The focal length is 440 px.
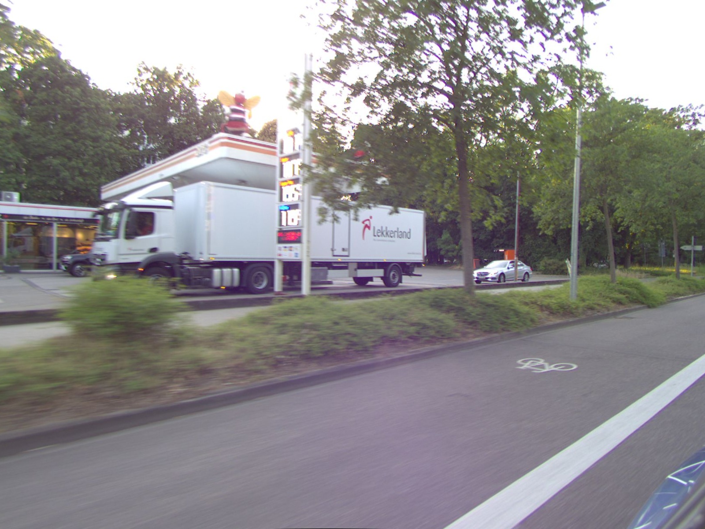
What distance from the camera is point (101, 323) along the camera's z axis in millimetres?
5099

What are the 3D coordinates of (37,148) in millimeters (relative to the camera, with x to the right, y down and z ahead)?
(-27584, -9771, 36872)

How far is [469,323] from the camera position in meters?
8.43

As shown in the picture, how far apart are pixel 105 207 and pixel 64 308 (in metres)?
8.64

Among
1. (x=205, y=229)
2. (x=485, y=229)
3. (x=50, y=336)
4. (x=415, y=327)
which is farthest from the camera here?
(x=485, y=229)

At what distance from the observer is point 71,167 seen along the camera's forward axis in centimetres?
3795

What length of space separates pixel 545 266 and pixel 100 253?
1394 inches

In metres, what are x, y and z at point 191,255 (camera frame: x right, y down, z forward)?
(-5.57, -0.32, 14.88)

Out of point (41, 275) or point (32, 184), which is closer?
point (41, 275)

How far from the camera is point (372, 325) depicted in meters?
7.13

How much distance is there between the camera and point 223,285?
1481cm

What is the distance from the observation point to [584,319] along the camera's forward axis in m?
11.5

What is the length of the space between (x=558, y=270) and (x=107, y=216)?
36.2 meters

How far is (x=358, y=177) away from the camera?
407 inches

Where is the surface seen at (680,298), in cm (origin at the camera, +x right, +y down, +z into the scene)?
(1318, 130, 1834)

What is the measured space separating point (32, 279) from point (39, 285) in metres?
3.35

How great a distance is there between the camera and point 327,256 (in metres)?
17.9

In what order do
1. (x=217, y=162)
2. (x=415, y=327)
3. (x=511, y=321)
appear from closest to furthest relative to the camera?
(x=415, y=327) → (x=511, y=321) → (x=217, y=162)

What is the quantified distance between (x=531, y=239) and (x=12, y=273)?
4334 cm

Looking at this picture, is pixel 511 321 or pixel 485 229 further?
pixel 485 229

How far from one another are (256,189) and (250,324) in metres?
9.55

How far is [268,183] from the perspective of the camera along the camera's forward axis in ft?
58.9
